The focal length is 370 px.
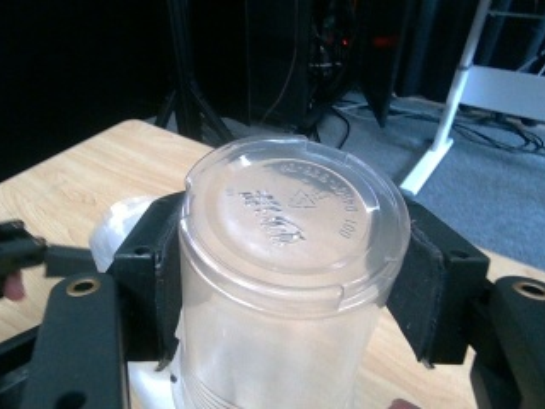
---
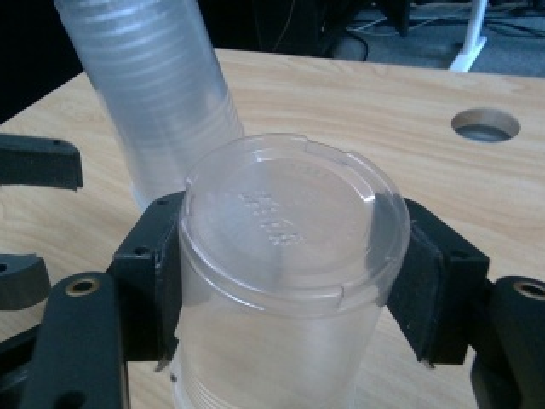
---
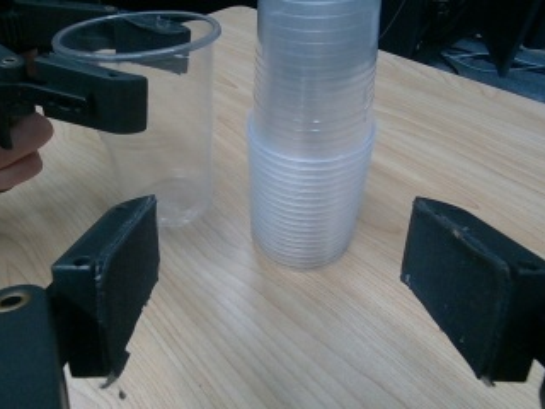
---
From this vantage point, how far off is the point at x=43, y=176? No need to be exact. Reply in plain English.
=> Estimated at 12 inches.
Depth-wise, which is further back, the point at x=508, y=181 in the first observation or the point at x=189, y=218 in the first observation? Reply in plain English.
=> The point at x=508, y=181 in the first observation is deeper.
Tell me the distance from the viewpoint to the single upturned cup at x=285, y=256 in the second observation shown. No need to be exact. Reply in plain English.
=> Depth: 3 inches.
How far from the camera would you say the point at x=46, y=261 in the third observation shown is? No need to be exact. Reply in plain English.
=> Estimated at 10 inches.
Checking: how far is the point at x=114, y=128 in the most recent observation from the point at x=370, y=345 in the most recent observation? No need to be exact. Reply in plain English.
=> Close to 7 inches.
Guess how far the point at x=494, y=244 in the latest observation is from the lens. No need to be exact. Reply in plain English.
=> 3 inches from the camera.
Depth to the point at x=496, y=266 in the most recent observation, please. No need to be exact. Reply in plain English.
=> 3 inches, roughly.
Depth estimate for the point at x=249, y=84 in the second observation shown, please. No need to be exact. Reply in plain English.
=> 17 inches or so.
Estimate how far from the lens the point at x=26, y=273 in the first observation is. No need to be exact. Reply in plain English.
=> 15 inches from the camera.
